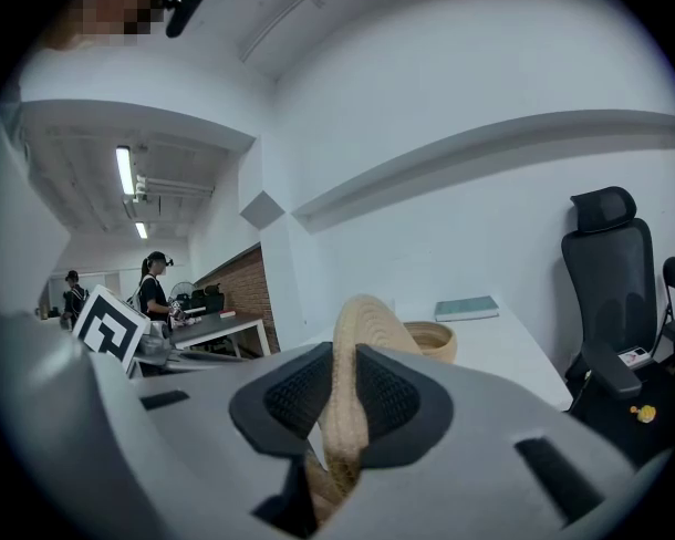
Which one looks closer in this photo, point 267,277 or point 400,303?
point 400,303

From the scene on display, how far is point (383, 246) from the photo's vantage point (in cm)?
87.2

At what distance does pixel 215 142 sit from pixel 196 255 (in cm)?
420.0

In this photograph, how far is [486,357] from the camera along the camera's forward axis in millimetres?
303

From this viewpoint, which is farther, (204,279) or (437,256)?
(204,279)

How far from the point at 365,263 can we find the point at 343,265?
0.16 meters

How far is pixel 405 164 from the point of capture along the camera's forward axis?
0.68 metres

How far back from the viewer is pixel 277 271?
1.20 meters

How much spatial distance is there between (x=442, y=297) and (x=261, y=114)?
190.1cm

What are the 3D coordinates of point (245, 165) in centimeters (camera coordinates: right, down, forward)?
(-76.0, -84.2, 112.1)

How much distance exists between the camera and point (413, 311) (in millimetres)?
797

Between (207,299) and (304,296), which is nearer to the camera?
(304,296)

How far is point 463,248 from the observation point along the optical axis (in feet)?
2.09

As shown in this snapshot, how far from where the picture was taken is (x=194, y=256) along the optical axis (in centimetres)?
415.8

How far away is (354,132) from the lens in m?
0.71

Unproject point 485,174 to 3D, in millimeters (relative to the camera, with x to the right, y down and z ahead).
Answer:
(654, -418, 520)

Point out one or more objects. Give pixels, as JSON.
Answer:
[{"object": "round tan woven lid", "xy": [362, 329]}]

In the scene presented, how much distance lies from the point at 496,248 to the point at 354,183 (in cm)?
75.4
